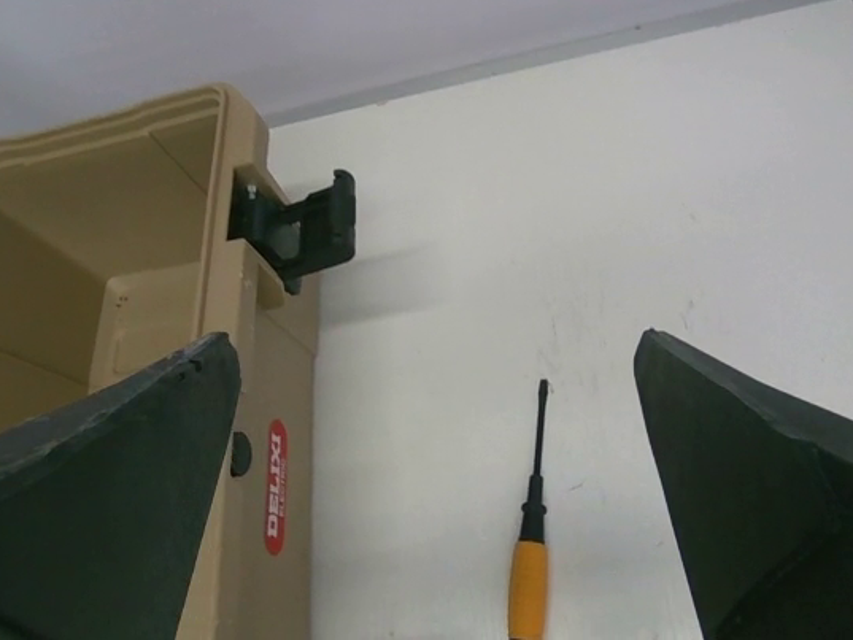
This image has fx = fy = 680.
I want to know the distance between the gripper fingertips and the screwdriver at pixel [529, 553]. No need to be exact. The gap is 30 cm.
